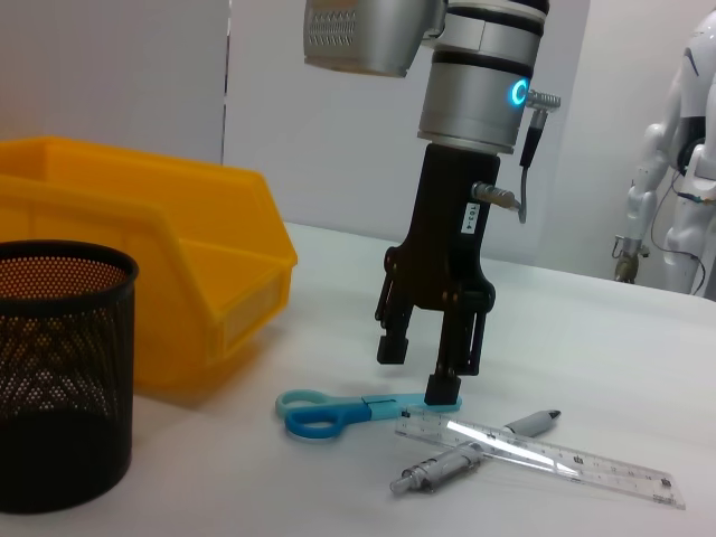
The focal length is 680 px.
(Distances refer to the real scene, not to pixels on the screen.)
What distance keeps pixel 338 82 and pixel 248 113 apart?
0.384ft

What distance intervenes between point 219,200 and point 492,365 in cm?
24.0

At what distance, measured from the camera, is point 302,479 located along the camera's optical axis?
0.354 metres

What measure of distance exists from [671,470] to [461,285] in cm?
16.6

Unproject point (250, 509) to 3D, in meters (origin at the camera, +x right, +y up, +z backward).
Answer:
(-0.048, -0.114, -0.327)

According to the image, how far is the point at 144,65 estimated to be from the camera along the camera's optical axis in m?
0.720

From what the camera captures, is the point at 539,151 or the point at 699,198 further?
the point at 699,198

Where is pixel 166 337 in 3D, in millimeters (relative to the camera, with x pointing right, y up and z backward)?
(-107, -39, -400)

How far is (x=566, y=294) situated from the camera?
2.318 ft

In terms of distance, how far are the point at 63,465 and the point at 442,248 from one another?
0.226m

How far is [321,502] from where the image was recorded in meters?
0.338

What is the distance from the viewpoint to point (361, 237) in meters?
0.830

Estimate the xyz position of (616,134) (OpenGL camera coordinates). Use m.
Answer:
(0.930, 0.476, -2.394)

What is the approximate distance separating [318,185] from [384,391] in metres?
0.428

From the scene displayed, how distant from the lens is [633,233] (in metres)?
2.285

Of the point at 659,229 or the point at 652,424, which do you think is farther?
the point at 659,229

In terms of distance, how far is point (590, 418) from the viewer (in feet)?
1.497

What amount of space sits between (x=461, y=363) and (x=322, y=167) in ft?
1.538

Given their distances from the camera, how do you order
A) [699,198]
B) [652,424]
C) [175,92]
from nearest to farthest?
[652,424] → [175,92] → [699,198]

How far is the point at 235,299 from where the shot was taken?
1.372 ft

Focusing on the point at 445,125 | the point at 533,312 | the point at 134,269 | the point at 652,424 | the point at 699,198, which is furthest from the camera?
the point at 699,198

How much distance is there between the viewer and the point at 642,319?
0.661m

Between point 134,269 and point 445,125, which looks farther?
point 445,125
